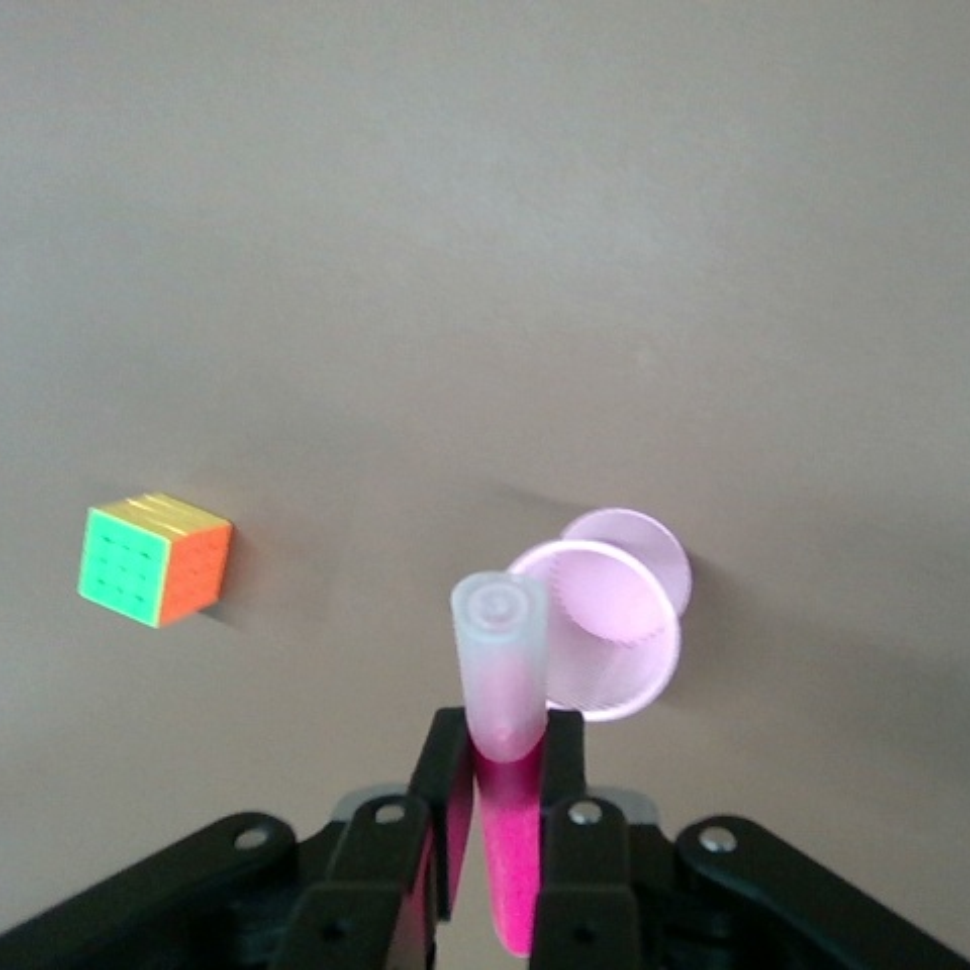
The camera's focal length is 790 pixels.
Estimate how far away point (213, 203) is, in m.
0.49
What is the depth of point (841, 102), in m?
0.39
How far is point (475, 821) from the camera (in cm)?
49.5
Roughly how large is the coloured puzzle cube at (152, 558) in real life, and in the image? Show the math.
True size ≈ 8.7 cm
Endpoints: (137, 621), (168, 496)
Size in the image = √((168 − 137)² + (621 − 496)²) = 129 px
